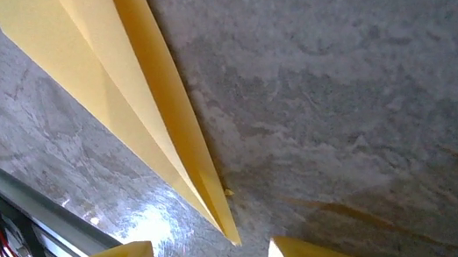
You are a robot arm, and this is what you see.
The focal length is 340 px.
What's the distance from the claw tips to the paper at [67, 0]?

88 millimetres.

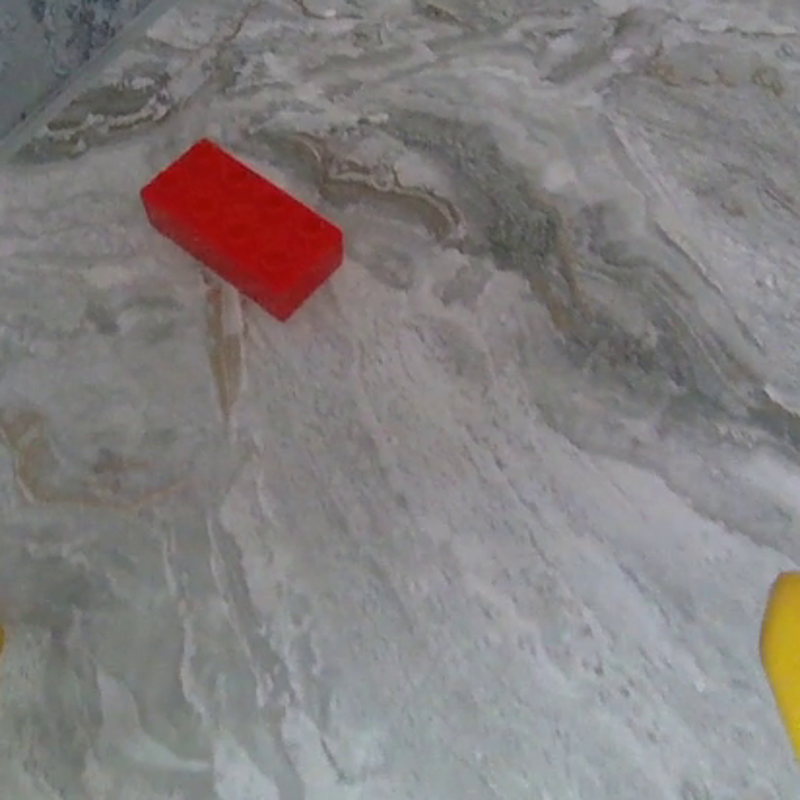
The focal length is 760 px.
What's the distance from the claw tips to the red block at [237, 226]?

181 millimetres.

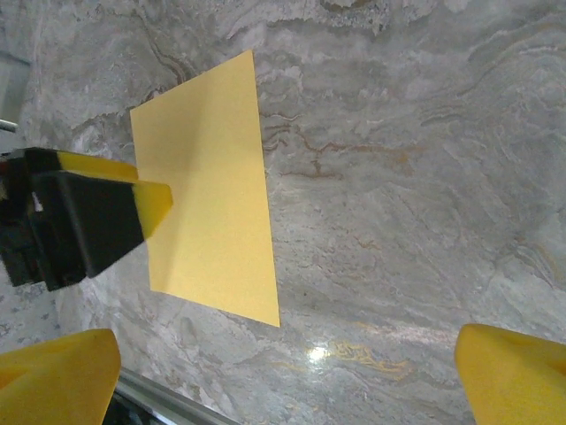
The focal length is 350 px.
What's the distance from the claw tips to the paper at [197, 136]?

222 millimetres.

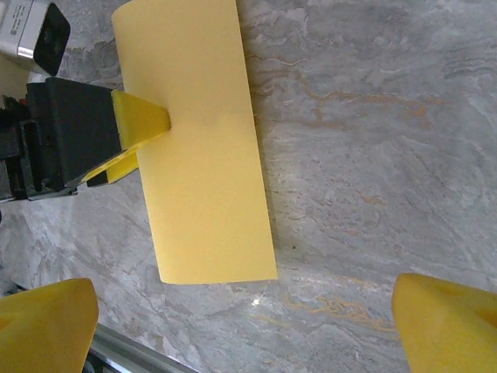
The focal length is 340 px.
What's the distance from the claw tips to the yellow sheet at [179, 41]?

191 millimetres.

